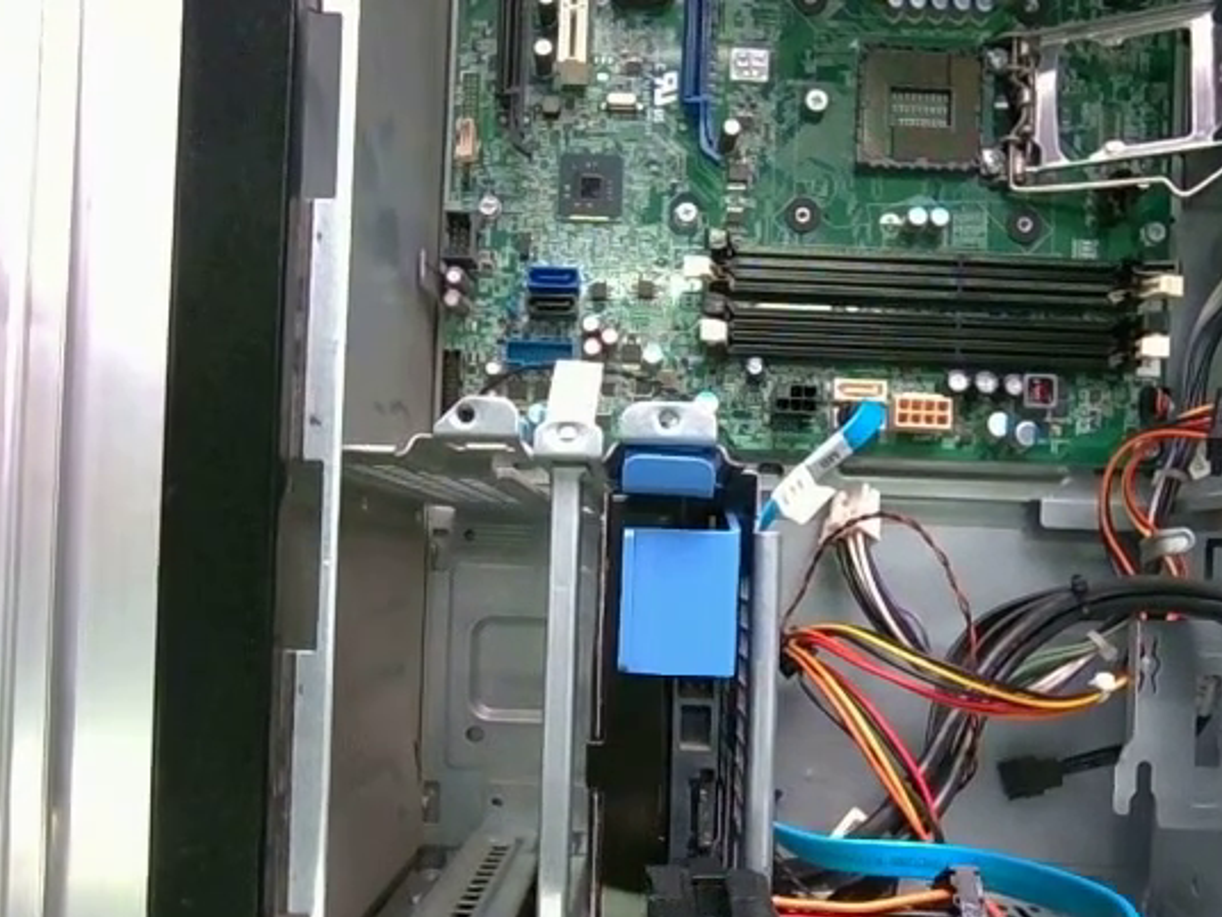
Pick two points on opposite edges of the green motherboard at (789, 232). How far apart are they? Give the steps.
Actual size ≈ 24.4 cm
Endpoints: (447, 232), (1170, 232)
Apparent size = 1170 - 447 = 723 px
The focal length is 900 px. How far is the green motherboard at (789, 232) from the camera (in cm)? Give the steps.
Depth = focal length × actual size / apparent size = 900 × 24.4 / 723 = 30.4 cm
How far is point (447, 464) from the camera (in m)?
0.19
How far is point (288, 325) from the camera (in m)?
0.15
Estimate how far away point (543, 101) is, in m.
0.30
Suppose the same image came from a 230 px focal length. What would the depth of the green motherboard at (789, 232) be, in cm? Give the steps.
Depth = focal length × actual size / apparent size = 230 × 24.4 / 723 = 7.8 cm
